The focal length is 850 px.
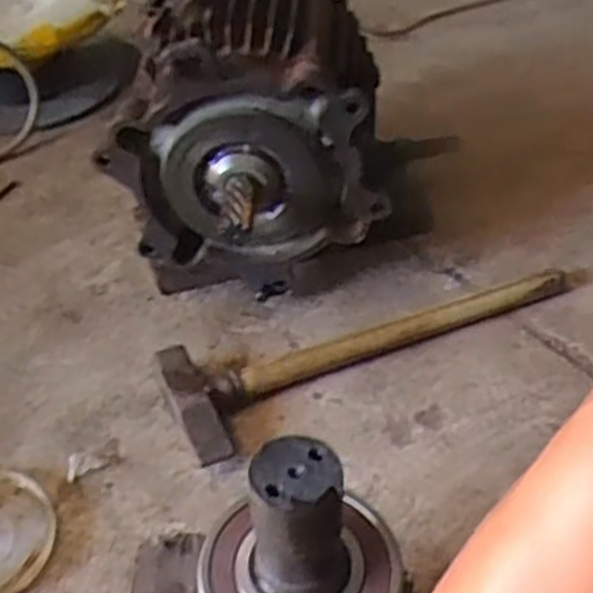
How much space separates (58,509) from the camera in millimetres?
669

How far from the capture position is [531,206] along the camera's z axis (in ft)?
3.13

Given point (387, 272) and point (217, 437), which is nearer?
point (217, 437)

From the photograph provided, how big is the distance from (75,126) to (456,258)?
495 mm

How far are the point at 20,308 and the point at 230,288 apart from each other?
216 mm

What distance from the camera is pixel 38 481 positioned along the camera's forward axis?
2.242 ft

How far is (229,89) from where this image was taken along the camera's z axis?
0.68 metres

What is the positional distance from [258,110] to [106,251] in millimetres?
299

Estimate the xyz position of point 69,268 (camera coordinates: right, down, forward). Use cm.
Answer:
(-23.7, -2.9, 88.6)

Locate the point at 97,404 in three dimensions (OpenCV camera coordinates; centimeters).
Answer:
(-17.7, 9.6, 74.8)

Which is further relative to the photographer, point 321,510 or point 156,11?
point 156,11

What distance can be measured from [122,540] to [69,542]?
1.68 inches

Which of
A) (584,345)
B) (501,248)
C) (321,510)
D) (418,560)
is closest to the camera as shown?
(321,510)

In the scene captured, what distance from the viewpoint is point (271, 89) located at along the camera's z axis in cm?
68.3

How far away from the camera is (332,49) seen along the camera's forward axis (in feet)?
2.89

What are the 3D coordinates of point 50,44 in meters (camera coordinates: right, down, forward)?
(-0.295, -0.302, 1.029)

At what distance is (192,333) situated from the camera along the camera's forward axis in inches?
32.05

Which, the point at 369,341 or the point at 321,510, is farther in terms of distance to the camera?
the point at 369,341

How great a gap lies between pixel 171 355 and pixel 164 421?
5.7cm

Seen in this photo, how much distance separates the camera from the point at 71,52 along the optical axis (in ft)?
3.42

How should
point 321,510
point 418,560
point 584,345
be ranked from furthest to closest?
point 584,345 > point 418,560 > point 321,510

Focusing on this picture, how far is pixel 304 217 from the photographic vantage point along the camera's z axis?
0.75m

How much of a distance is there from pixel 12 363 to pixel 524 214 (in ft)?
1.85
